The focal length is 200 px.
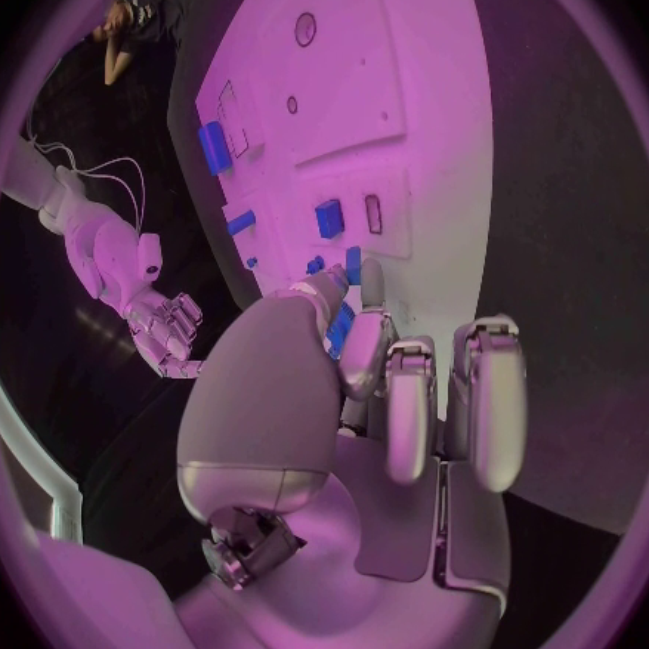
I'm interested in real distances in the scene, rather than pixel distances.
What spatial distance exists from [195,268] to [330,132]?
41.63 inches

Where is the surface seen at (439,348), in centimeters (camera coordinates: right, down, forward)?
(10.5, 1.8, 16.5)

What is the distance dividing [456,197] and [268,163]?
0.192m

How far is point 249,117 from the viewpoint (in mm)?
158

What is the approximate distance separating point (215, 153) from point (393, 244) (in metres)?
0.253

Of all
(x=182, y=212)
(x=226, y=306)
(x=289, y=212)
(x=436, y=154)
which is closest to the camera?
(x=436, y=154)

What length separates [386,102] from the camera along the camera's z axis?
0.086 metres

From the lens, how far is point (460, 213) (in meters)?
0.099

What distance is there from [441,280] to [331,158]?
0.376 ft

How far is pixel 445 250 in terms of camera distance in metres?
0.119

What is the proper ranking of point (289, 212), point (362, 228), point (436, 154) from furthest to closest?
point (289, 212)
point (362, 228)
point (436, 154)

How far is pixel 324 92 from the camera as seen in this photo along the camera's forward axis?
10.4 cm

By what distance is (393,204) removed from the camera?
0.123m

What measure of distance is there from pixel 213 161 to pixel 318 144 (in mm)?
181

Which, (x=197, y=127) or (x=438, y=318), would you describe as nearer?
(x=438, y=318)

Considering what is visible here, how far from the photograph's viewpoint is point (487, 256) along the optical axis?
100mm

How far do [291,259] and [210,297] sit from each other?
94.6cm

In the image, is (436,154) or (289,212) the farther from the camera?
(289,212)

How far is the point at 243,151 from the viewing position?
0.177 meters

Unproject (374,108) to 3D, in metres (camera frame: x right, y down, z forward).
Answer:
(0.030, -0.105, 0.092)

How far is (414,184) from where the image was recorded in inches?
4.33

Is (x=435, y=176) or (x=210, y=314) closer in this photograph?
(x=435, y=176)

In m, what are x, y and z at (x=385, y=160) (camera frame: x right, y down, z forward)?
(0.040, -0.089, 0.114)
